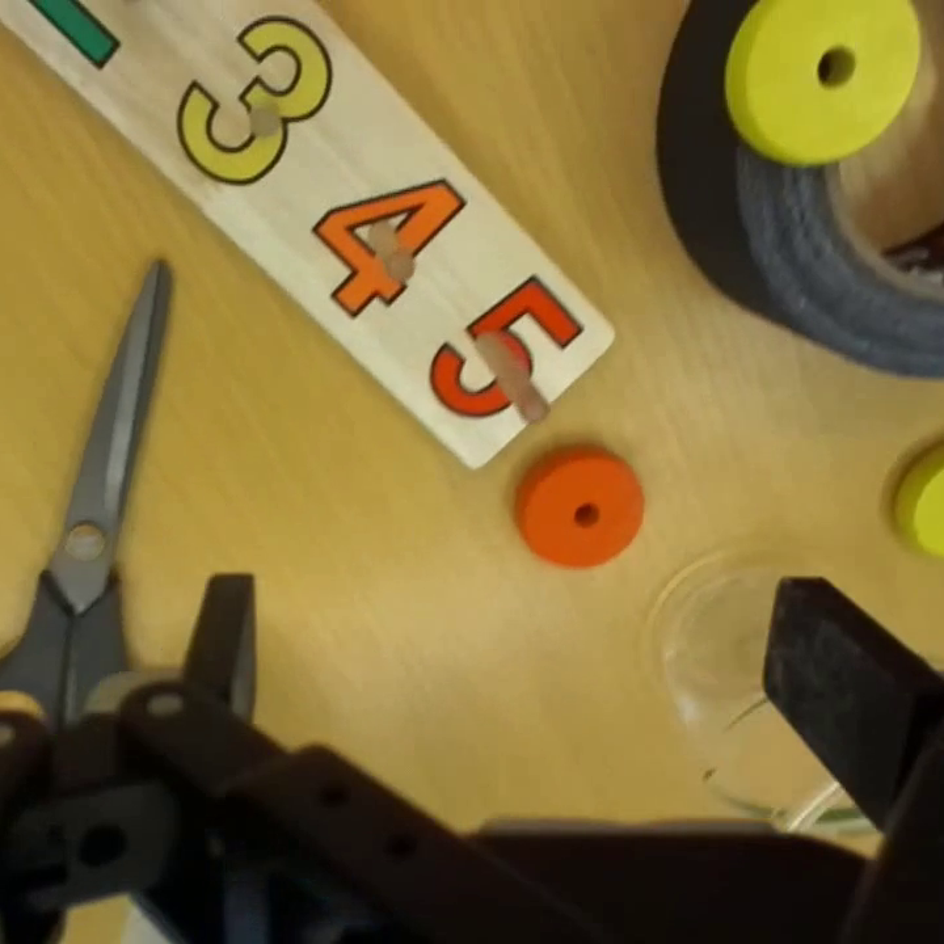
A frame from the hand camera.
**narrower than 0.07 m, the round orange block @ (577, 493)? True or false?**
true

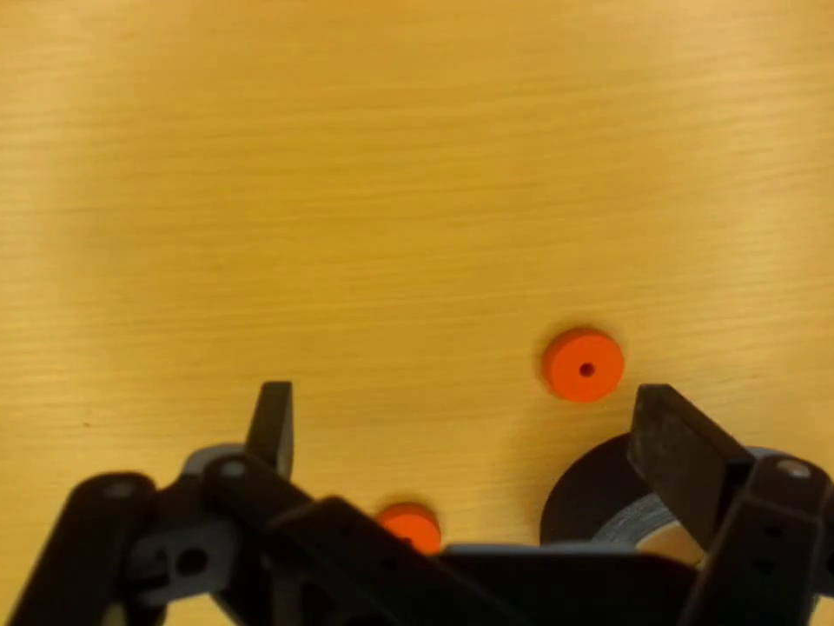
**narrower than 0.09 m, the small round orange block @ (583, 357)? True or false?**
true

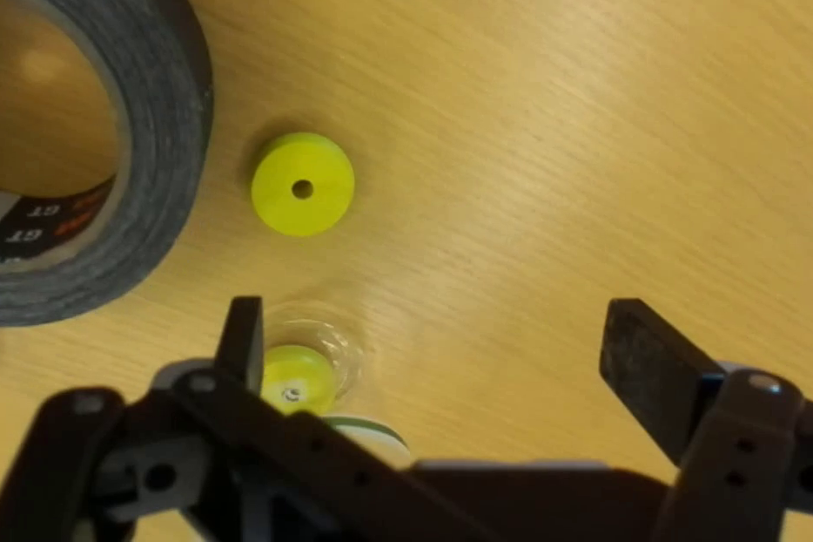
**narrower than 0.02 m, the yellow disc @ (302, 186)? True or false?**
false

